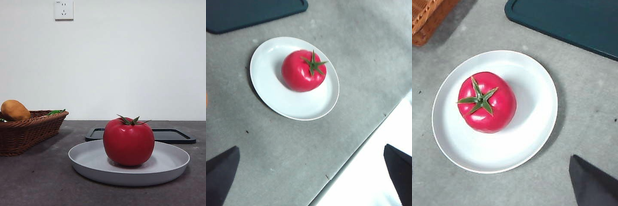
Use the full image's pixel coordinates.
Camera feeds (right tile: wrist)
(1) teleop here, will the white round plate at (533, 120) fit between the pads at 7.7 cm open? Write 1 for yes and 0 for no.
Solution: 0
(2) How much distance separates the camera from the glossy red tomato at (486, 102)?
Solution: 32.4 cm.
